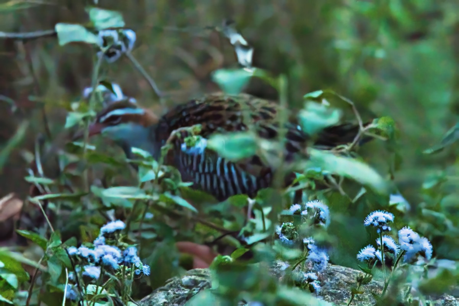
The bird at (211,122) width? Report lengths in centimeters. Approximately 9.9 centimetres.
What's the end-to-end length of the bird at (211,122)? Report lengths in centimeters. Approximately 27.1 centimetres.
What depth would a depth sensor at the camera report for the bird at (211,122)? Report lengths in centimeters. Approximately 66.9 centimetres.
